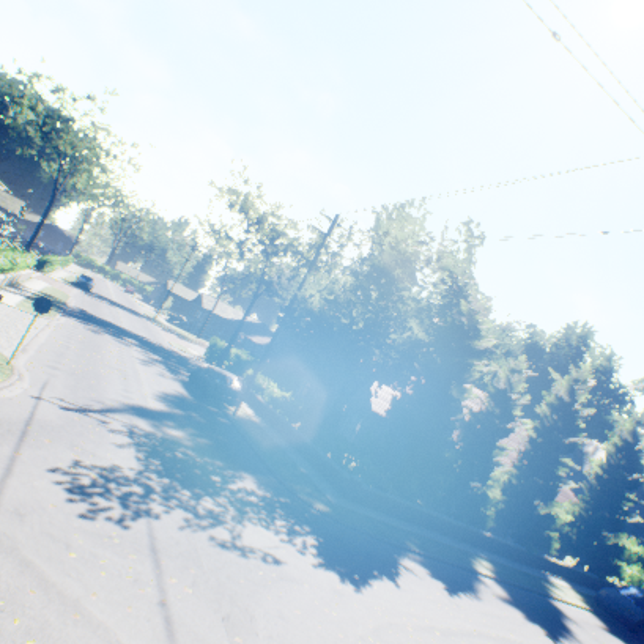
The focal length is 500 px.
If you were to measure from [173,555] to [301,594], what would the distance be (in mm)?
2749

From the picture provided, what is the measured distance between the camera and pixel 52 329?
26043 millimetres

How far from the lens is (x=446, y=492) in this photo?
23.5m

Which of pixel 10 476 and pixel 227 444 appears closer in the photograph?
pixel 10 476

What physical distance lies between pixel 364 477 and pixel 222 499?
8.54m

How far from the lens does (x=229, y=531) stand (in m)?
11.8

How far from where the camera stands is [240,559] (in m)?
10.7

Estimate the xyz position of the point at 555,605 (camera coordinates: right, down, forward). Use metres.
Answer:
(9.45, 11.44, 19.76)

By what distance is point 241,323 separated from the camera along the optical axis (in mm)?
50022

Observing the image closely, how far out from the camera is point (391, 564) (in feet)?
49.2

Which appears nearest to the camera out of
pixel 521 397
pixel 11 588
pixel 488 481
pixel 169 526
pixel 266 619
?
pixel 11 588

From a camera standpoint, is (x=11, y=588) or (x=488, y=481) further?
(x=488, y=481)

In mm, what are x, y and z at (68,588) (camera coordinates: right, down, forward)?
(-3481, 3702, 7316)

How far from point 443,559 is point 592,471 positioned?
56.3 feet

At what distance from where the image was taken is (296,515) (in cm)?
1531

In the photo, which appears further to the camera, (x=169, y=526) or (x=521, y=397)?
(x=521, y=397)

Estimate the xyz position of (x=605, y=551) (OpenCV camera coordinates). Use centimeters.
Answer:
(1626, 1316, 2777)

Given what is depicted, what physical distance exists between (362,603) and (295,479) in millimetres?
8194

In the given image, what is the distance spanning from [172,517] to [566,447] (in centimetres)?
2168

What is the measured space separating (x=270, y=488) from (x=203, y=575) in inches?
293

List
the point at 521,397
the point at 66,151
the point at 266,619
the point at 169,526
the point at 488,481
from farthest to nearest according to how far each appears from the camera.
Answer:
the point at 66,151 → the point at 488,481 → the point at 521,397 → the point at 169,526 → the point at 266,619

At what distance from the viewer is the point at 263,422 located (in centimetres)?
2879

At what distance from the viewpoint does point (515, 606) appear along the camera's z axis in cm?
1685
